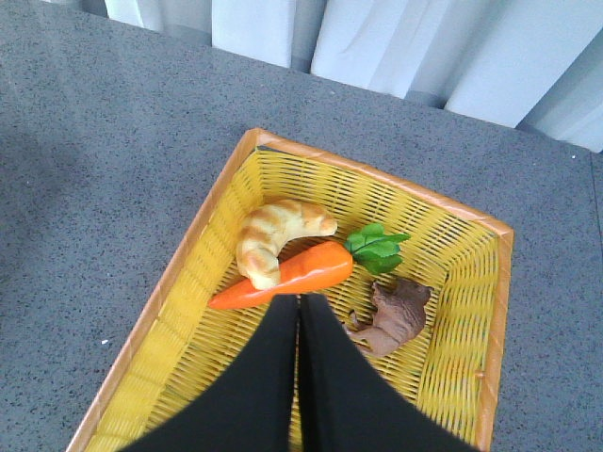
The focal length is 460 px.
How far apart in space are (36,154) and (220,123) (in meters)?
0.195

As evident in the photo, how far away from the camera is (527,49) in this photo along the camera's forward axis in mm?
498

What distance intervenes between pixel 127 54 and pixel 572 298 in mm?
585

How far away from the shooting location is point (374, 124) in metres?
0.578

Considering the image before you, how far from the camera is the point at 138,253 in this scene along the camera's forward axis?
0.454 metres

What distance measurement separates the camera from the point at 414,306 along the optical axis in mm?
437

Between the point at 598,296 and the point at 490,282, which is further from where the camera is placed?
the point at 598,296

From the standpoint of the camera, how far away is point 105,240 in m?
0.455

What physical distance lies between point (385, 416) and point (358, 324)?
0.396m

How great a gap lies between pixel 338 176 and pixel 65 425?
32.3 cm

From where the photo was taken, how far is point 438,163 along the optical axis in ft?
1.861

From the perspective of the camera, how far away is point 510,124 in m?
0.606

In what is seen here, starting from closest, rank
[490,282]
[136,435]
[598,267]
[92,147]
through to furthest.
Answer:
[136,435] < [490,282] < [92,147] < [598,267]

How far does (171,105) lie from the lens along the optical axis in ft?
1.781

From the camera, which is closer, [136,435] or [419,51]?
[136,435]

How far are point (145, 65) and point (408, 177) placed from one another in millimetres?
343

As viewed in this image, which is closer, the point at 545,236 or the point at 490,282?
the point at 490,282

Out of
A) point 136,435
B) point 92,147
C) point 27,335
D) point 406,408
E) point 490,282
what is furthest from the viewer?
point 92,147

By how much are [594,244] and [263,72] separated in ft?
1.476

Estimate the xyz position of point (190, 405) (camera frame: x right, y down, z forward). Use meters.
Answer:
(-0.016, 0.028, 0.069)

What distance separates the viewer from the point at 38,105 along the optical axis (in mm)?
514

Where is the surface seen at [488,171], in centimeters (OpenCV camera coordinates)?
(23.4, -5.3, 57.5)

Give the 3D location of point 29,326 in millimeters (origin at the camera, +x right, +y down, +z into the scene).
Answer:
(-235, 97, 409)
